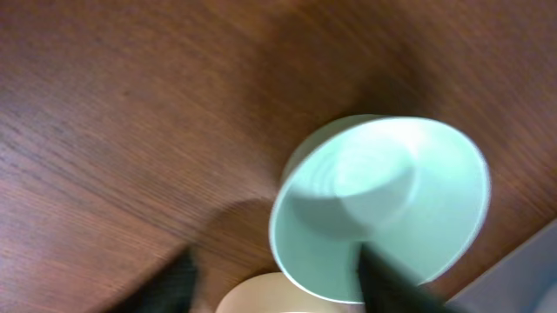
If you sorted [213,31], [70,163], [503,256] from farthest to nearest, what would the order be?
[503,256] > [70,163] > [213,31]

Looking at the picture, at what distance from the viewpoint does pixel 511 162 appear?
20.3 cm

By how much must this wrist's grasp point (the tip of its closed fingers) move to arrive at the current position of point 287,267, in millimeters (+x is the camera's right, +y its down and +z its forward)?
(6, 31, 70)

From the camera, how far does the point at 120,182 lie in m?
0.178

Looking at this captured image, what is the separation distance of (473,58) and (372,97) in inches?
2.57

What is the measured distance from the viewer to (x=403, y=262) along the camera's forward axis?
0.196m

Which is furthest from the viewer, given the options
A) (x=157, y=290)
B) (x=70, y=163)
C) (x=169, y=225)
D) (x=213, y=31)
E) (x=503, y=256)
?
(x=503, y=256)

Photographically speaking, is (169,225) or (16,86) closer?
(16,86)

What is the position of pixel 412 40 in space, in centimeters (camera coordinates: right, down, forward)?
(7.7, -6.8, 16.2)

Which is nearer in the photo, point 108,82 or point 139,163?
point 108,82

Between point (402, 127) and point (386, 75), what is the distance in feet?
0.114

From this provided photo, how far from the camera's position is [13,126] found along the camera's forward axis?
15.9 centimetres

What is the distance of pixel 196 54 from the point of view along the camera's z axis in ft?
0.504

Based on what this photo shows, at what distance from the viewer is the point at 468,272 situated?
244 millimetres

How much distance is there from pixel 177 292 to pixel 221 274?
0.155 m

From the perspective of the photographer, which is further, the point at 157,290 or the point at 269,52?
the point at 269,52

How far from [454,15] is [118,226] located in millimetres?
247

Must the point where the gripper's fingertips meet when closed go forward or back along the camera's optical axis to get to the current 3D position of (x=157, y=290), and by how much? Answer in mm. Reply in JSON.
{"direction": "back", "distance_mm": 32}

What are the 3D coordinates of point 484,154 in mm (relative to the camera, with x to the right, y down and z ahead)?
(145, -2, 198)

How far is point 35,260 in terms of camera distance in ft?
0.638

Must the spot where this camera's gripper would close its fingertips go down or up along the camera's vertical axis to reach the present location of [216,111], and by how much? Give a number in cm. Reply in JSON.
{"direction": "up", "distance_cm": 6.1}

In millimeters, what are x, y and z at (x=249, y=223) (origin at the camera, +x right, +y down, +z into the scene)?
(-21, 47, 201)

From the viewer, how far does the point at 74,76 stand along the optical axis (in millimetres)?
152

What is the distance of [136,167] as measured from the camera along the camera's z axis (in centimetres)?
17.6

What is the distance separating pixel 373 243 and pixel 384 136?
0.270 ft

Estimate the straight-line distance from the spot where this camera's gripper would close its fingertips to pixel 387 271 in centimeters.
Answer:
3.7
